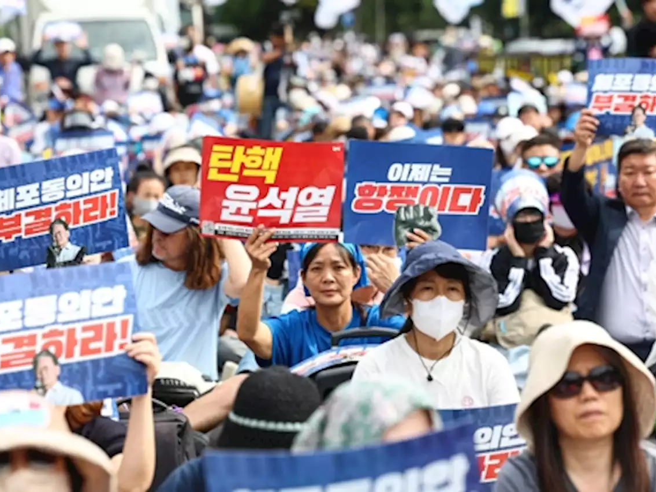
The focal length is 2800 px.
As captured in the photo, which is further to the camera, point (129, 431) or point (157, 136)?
point (157, 136)

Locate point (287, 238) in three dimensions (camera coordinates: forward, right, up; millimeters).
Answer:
(11679, -167, 30)

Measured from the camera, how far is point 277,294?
16.2m

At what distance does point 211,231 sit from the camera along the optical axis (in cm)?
1194

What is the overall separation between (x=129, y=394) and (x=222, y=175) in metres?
4.00

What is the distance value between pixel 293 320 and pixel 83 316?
3.55 metres

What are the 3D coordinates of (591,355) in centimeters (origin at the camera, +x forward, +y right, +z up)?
(753, 71, -29)

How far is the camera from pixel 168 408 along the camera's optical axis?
34.9ft

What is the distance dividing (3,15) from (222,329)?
24.5 meters

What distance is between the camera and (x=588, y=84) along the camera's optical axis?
54.2 feet

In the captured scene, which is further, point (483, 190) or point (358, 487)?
point (483, 190)

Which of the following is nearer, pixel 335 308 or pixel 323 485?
pixel 323 485

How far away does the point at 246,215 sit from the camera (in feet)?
38.9

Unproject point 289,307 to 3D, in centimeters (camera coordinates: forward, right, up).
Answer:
(1307, -18, -29)

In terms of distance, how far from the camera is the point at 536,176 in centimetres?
1692

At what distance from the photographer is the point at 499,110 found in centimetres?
3183

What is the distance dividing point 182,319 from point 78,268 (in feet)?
17.4

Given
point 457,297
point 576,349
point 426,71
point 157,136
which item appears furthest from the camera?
point 426,71

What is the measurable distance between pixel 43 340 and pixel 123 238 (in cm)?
483

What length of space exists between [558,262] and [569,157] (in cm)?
76

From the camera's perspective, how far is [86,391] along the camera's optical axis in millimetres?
8187

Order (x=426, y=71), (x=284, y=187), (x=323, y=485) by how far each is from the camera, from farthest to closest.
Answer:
1. (x=426, y=71)
2. (x=284, y=187)
3. (x=323, y=485)

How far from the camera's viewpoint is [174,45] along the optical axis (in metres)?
52.0
